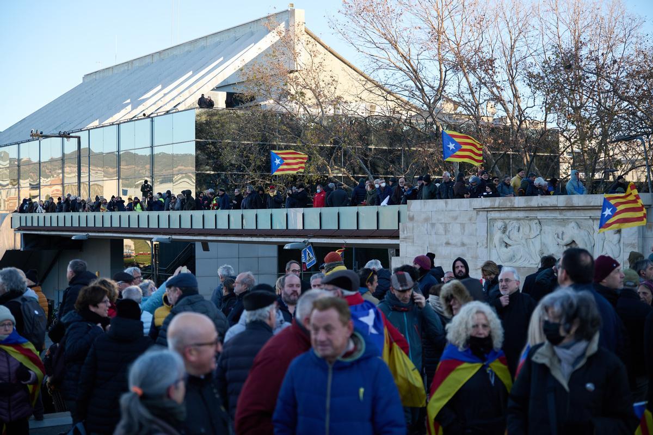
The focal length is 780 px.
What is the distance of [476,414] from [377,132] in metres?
29.7

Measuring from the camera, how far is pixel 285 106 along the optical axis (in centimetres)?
3731

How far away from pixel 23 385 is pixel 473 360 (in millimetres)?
3927

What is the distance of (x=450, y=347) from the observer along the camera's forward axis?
16.6 feet

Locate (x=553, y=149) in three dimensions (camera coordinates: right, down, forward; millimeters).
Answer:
(9711, -2903, 33344)

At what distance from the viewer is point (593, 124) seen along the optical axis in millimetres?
25922

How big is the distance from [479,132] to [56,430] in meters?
24.7

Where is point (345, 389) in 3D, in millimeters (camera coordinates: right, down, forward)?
(92, 847, 3826)

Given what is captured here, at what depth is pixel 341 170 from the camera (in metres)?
36.9

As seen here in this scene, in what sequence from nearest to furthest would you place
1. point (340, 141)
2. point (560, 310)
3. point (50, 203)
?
1. point (560, 310)
2. point (340, 141)
3. point (50, 203)

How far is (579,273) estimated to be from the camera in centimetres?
470

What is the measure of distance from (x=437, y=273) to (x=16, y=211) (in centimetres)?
4350

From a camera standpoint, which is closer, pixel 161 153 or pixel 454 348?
pixel 454 348

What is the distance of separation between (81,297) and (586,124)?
22822 mm

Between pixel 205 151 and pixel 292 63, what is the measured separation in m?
6.42

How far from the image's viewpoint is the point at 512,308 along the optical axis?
6105 mm

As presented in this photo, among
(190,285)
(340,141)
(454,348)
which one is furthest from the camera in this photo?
(340,141)

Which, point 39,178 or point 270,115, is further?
point 39,178

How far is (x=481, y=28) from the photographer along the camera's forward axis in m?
30.8

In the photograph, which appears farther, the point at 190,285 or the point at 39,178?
the point at 39,178

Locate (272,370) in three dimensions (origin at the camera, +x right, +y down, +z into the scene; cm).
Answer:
(-29, 82, 417)

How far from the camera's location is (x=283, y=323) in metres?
5.70

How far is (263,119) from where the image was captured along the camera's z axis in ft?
125
